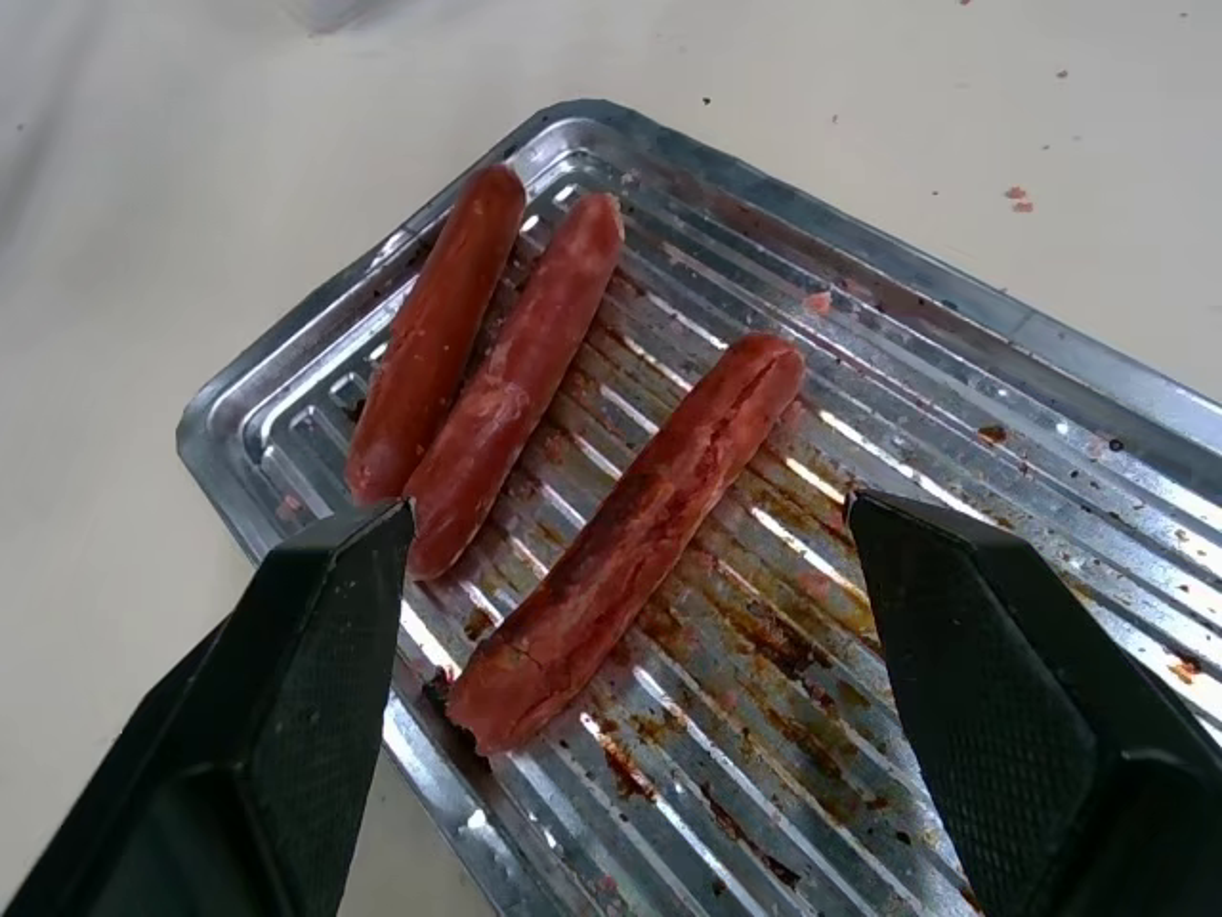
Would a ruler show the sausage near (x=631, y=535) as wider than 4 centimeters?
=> no
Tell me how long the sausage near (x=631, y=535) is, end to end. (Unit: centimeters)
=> About 8.8 centimeters.
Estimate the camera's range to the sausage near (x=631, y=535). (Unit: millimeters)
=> The camera is 127 millimeters from the sausage near (x=631, y=535).
